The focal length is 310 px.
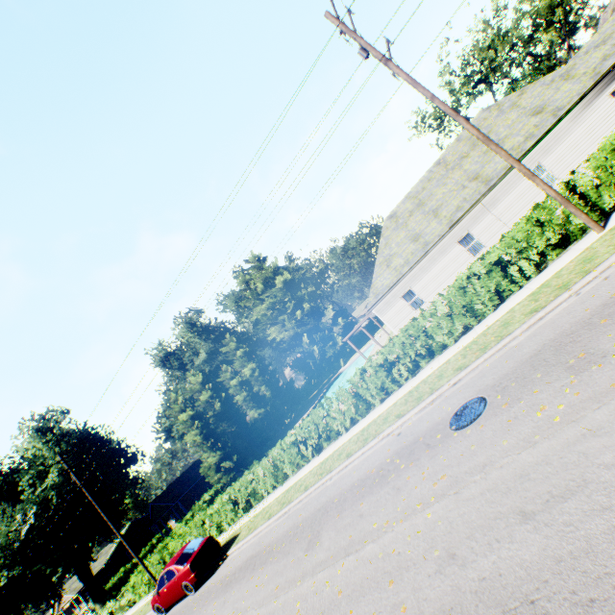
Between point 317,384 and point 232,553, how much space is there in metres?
46.8

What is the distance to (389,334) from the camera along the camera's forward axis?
32.4m

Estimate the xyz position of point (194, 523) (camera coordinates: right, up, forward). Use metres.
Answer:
(-7.29, -13.93, 19.86)

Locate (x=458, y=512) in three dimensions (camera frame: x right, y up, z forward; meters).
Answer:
(2.55, -3.46, 5.18)

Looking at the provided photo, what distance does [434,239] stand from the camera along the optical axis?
66.5 feet

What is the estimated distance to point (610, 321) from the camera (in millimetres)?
5973

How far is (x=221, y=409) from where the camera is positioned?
3788 centimetres

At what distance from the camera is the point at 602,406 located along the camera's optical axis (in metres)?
4.59

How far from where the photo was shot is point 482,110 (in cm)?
2222

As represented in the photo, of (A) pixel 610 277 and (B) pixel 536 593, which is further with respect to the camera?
(A) pixel 610 277

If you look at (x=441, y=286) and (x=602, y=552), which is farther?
(x=441, y=286)

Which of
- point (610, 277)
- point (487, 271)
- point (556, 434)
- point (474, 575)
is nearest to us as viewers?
point (474, 575)

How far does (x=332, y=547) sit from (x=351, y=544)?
0.81 m

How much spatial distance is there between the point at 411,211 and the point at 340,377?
27.5 meters

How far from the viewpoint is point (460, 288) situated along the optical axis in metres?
11.9

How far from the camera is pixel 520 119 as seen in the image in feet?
62.3

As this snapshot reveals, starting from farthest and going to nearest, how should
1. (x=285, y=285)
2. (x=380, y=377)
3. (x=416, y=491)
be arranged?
(x=285, y=285) > (x=380, y=377) > (x=416, y=491)

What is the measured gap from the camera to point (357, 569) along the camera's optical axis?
611 cm

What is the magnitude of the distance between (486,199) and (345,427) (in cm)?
1602

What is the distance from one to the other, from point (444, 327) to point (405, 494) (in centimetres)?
718

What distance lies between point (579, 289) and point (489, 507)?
639 cm

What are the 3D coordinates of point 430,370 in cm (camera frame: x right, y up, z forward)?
(481, -245, 1198)
